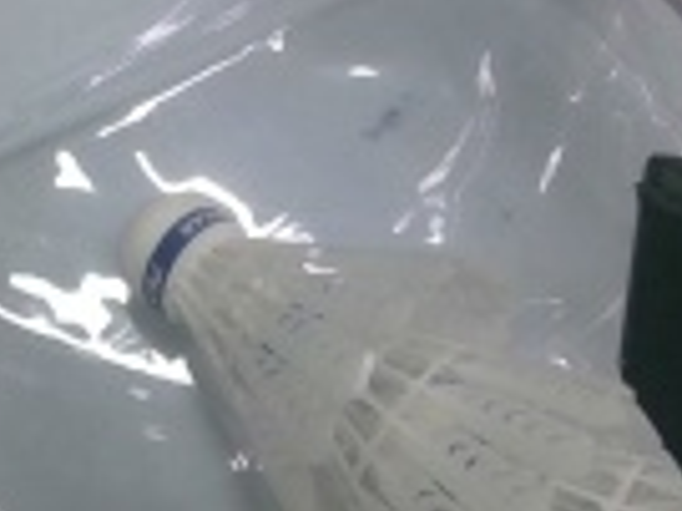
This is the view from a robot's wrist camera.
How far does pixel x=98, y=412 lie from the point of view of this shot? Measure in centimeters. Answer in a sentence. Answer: Pixel x=98, y=412 appears at a camera distance of 24.1 cm.
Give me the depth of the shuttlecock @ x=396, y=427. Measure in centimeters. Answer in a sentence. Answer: The distance between the lens and the shuttlecock @ x=396, y=427 is 24.3 cm.
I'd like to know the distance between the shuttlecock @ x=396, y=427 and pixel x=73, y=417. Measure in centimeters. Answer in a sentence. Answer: The vector from the shuttlecock @ x=396, y=427 to pixel x=73, y=417 has a length of 7.0 cm.
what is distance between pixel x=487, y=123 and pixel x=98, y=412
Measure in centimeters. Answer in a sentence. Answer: Pixel x=487, y=123 and pixel x=98, y=412 are 11.5 cm apart.
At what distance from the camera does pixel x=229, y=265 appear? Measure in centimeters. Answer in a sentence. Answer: The range from the camera to pixel x=229, y=265 is 23.8 cm.
